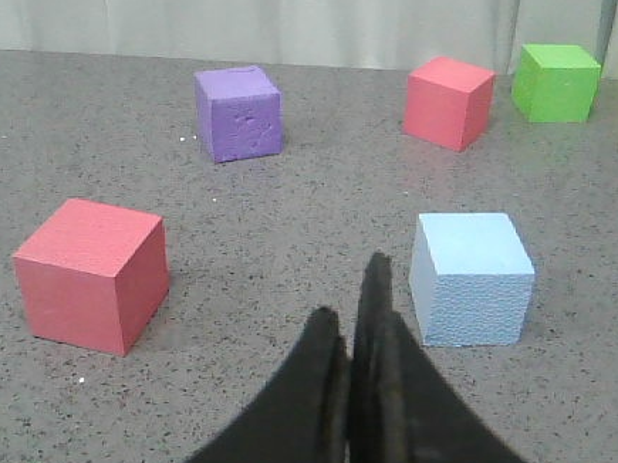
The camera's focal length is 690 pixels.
Depth estimate for the spot at pixel (27, 132), please.
A) 32.3 cm B) 62.9 cm
=> B
which is deeper the spot at pixel (463, 421) or the spot at pixel (77, 144)
A) the spot at pixel (77, 144) B) the spot at pixel (463, 421)
=> A
I'm trying to figure out how much farther back the spot at pixel (371, 192) is than the spot at pixel (578, 360). Any idea?
A) 8.6 cm B) 14.4 cm
=> B
Report the depth value at the spot at pixel (215, 362).
A) 64.4 cm B) 27.0 cm C) 41.7 cm
=> C
Looking at this photo, what's the depth of the spot at pixel (402, 304)?
A) 11.9 cm B) 45.8 cm C) 23.3 cm
=> B
Let me check the distance from the spot at pixel (27, 132) to the spot at pixel (371, 192).
A) 30.6 cm B) 14.8 cm
=> A
